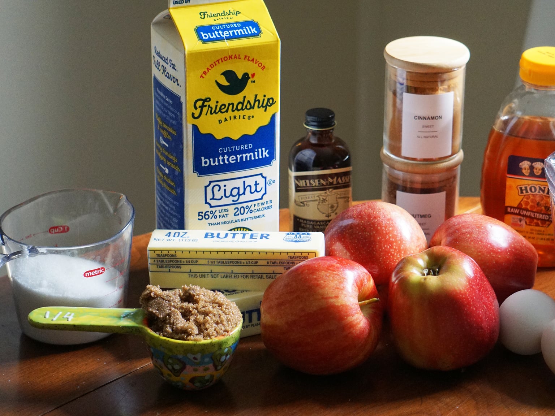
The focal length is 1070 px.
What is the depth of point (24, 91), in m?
1.062
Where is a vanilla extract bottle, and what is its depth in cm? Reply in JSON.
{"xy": [319, 174], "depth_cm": 83.1}
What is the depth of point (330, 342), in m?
0.676
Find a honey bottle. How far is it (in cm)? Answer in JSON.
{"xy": [532, 144], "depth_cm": 82.7}
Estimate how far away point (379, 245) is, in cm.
75.8
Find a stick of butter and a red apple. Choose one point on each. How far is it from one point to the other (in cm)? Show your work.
Stick of butter: at (226, 258), depth ~ 73.2 cm
Red apple: at (441, 309), depth ~ 68.1 cm
Offset across the image ~ 14.7 cm
Depth offset = 73.2 - 68.1 = 5.1 cm
Straight-line distance = sqrt(offset across the image**2 + depth offset**2) = sqrt(14.7**2 + 5.1**2) = 15.6 cm
